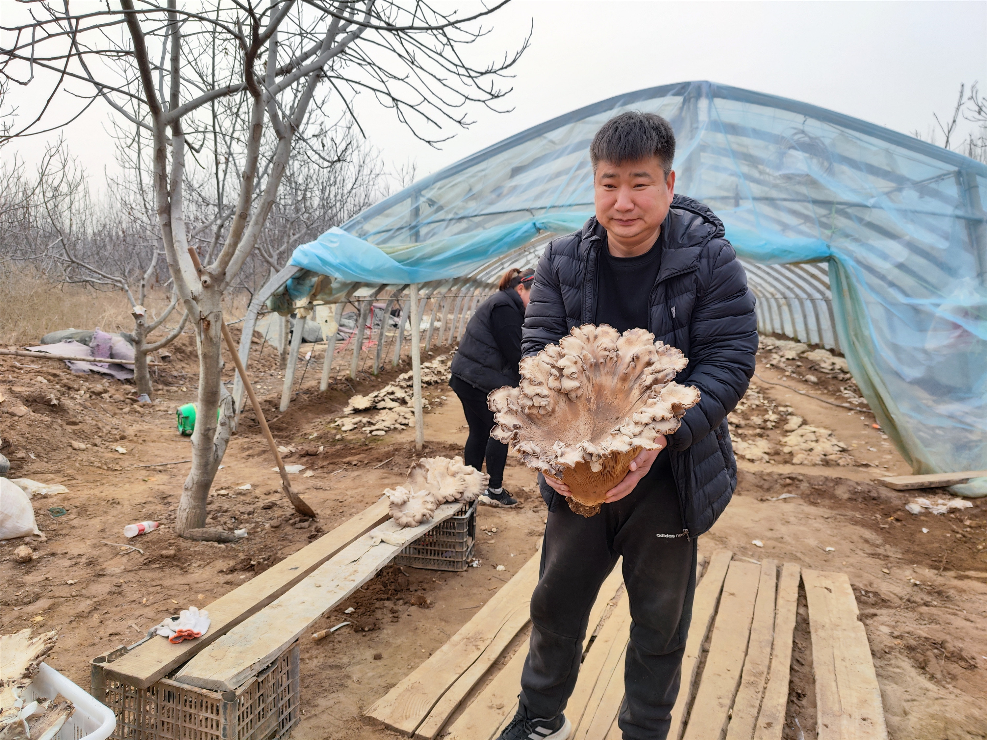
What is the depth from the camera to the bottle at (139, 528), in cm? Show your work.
Opposite edges: (123, 533), (160, 524)
True size across the line of sight ≈ 20.7 cm
Size in pixels = √((160 - 123)² + (533 - 524)²) = 38 px
Focal length ≈ 680 px
Depth = focal length · true size / size in pixels = 680 · 20.7 / 38 = 370.4 cm
